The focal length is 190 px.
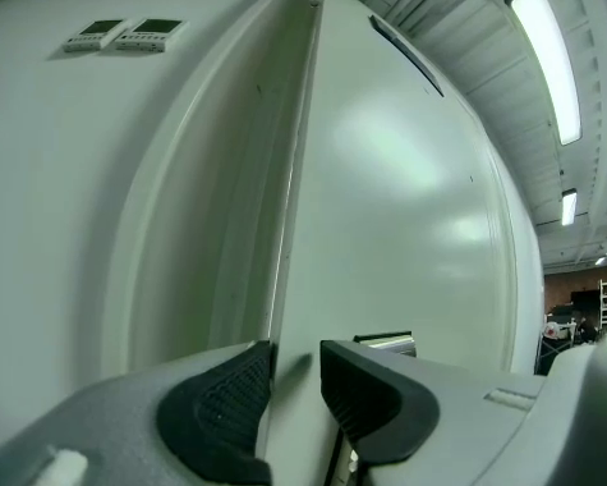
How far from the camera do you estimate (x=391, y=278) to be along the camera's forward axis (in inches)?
5.83

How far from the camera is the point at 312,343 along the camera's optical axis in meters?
0.12

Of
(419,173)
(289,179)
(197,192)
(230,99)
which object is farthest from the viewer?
(419,173)

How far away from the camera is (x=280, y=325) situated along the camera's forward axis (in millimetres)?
109

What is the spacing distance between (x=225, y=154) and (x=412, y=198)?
7.21 inches

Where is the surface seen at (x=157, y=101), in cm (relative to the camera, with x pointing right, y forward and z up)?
(-14.5, 13.9, 14.6)

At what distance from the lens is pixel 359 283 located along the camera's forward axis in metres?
0.13

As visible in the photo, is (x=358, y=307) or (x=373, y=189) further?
(x=373, y=189)

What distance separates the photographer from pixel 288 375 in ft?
0.35

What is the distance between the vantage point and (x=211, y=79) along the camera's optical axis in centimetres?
16.3

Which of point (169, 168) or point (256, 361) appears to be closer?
point (256, 361)

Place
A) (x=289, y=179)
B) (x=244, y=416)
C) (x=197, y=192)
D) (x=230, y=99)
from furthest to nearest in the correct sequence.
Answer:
(x=230, y=99) > (x=197, y=192) > (x=289, y=179) > (x=244, y=416)

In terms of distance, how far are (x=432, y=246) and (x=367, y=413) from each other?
17.6 cm

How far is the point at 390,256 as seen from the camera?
150 millimetres

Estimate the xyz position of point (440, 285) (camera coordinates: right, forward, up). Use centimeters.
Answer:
(14.9, 18.3, -4.5)

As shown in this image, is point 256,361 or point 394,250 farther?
point 394,250

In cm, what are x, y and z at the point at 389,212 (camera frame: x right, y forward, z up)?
(7.3, 15.6, 2.6)

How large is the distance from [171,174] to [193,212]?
4.0 cm

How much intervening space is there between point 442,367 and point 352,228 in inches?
3.97

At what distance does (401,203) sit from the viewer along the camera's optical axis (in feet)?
0.54

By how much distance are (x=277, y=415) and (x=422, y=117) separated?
0.40 meters

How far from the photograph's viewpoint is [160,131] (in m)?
0.14

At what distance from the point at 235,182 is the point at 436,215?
21.8 centimetres
